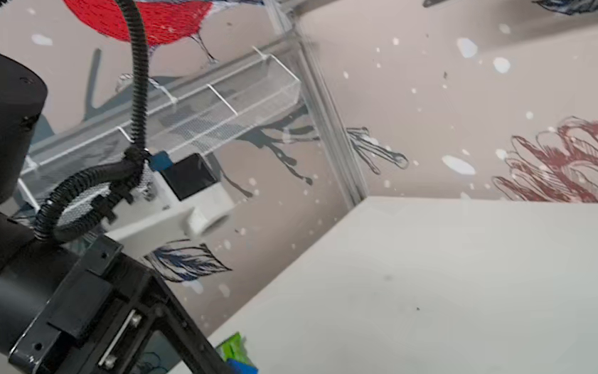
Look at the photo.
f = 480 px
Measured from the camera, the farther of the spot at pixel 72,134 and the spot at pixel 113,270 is the spot at pixel 72,134.
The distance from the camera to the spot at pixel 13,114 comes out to 24 centimetres.
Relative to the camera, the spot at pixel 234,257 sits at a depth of 91 centimetres.
